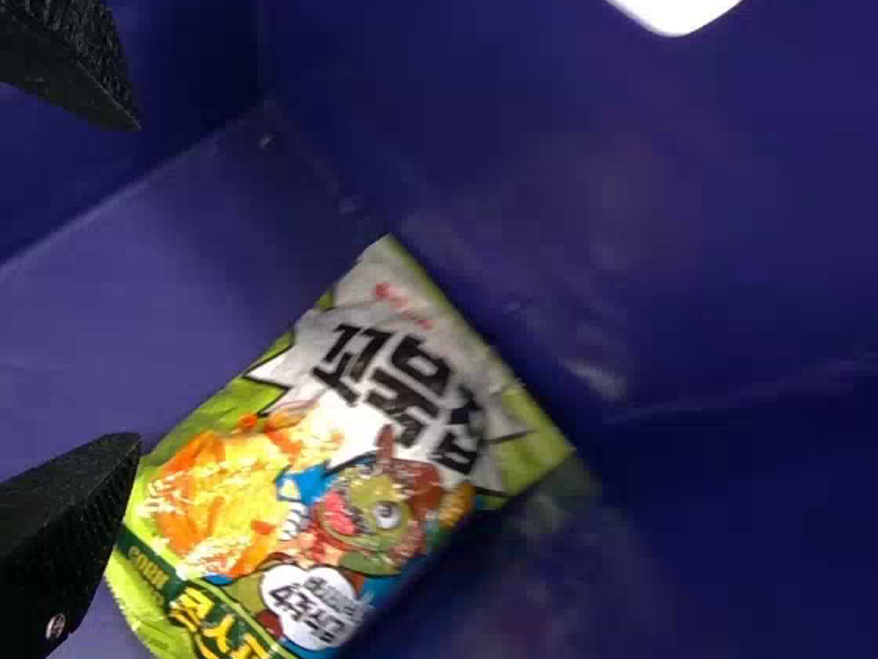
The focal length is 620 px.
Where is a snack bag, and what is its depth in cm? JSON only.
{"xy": [345, 454], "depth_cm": 31.3}
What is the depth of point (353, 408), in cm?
32.2
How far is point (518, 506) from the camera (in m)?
0.334
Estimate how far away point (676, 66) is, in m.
0.187
